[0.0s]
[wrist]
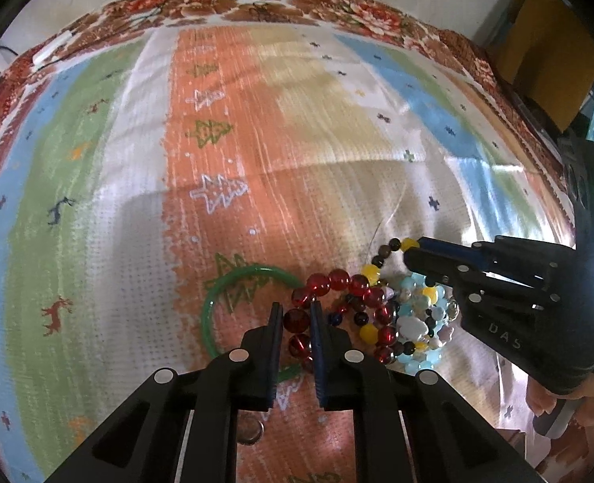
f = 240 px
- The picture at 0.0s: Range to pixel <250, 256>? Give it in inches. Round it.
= 6
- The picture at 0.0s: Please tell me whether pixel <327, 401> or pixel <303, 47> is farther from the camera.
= pixel <303, 47>
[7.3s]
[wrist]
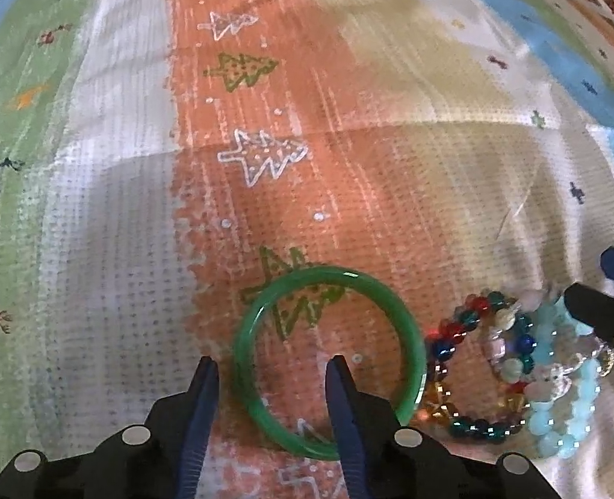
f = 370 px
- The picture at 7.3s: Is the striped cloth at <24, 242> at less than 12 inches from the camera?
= Yep.
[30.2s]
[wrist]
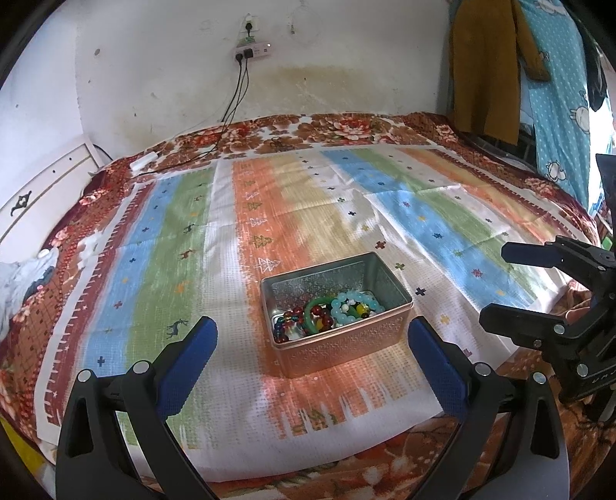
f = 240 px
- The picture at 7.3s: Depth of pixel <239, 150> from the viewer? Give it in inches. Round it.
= 7
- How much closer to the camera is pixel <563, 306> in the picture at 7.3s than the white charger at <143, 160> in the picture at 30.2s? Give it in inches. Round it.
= 26
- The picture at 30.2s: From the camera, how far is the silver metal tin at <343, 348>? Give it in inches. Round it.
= 8
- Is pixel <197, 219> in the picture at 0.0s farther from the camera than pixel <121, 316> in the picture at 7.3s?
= Yep.
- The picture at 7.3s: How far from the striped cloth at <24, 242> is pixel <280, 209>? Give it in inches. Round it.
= 5
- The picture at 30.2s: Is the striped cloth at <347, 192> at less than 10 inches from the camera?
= Nope.
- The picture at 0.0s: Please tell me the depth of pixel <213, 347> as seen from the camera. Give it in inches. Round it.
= 5
